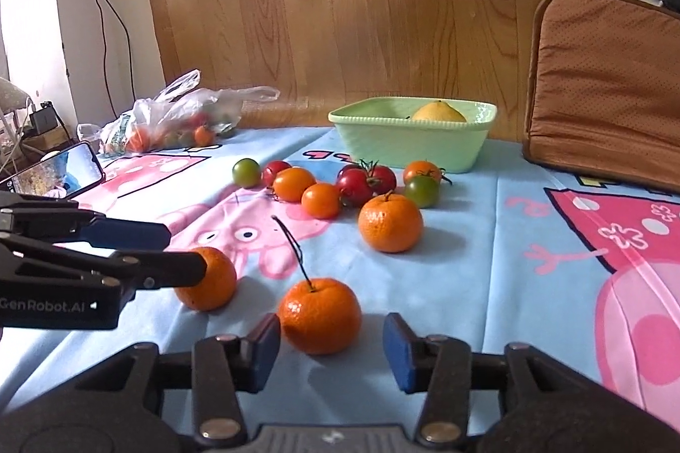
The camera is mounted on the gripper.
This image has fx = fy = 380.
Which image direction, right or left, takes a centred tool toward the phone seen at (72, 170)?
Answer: left
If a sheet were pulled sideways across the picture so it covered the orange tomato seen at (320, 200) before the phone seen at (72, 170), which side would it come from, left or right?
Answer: right
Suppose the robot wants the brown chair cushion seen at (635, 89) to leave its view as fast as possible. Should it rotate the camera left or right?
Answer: left
